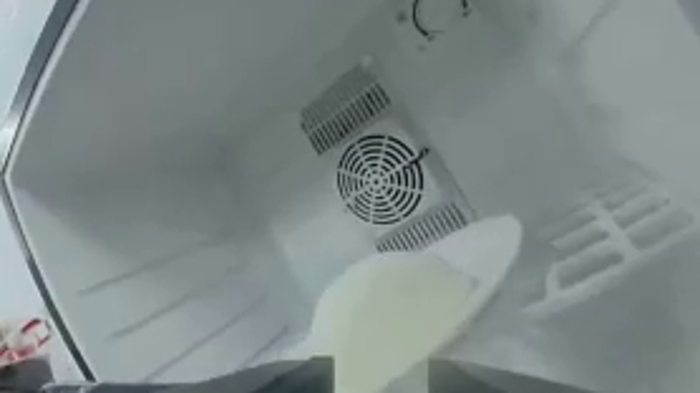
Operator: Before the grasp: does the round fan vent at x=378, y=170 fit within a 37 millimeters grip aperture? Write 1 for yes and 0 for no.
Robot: 0
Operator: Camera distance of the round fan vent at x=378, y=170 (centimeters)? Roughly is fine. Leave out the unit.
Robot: 32
